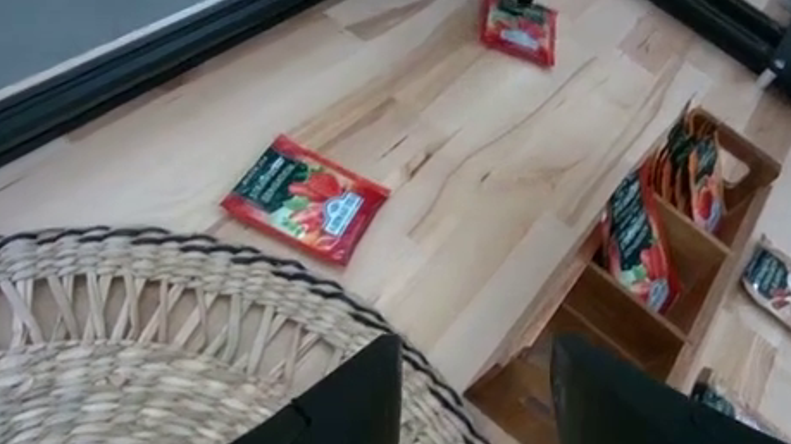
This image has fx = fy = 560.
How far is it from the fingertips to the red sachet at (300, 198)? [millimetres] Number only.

228

